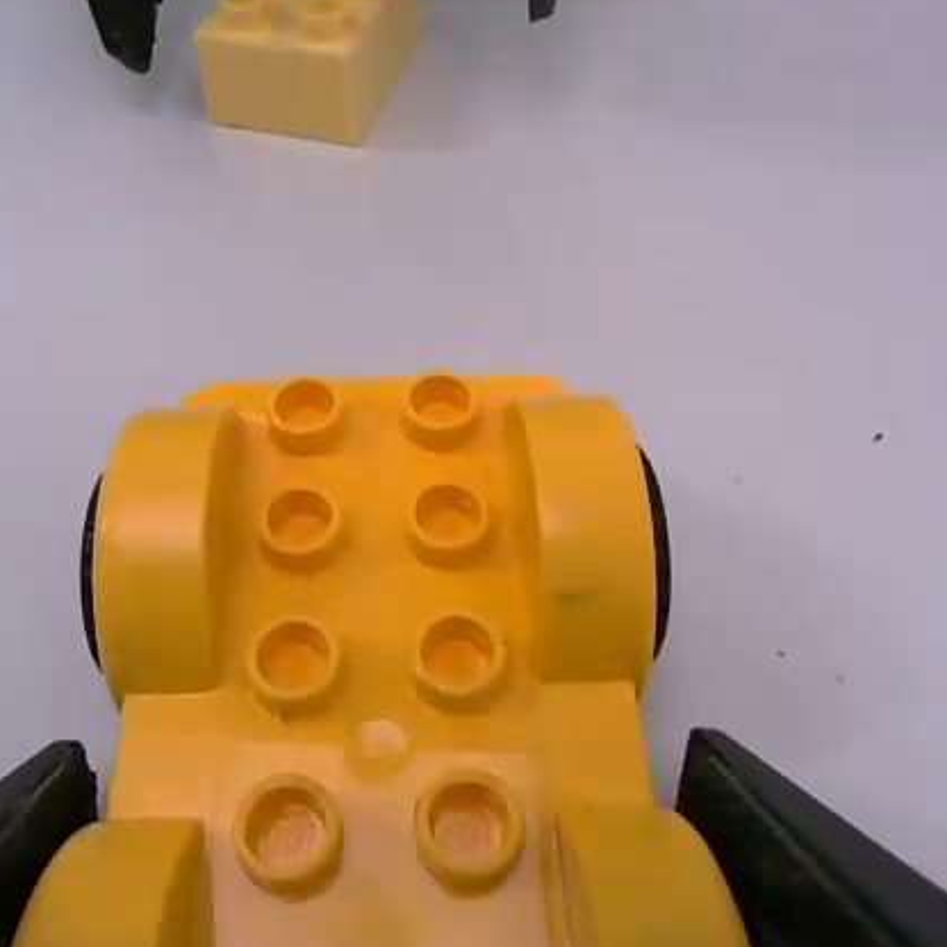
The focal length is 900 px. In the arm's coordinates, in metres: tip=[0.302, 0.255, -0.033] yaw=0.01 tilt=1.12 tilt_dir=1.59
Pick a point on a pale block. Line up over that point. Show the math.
Pale block: at (287, 73)
Spot straight below the gripper: (389, 786)
Gap right in the image ~ -0.019 m
Gap up in the image ~ 0.133 m
Image right, in the arm's axes = (cos(yaw), sin(yaw)) = (cos(0.01), sin(0.01)) = (1.000, 0.010)
Image up, in the arm's axes = (-sin(yaw), cos(yaw)) = (-0.010, 1.000)
Move = gap right * image right + gap up * image up = -0.019 * (1.000, 0.010) + 0.133 * (-0.010, 1.000) = (-0.020, 0.133) m
Target = tip + move = (0.302, 0.255) + (-0.020, 0.133) = (0.282, 0.388) m
Length of the move = sqrt((-0.020)**2 + 0.133**2) = 0.134 m
Lined up before the move (within 0.02 m)? 0.134 >= 0.02, so no
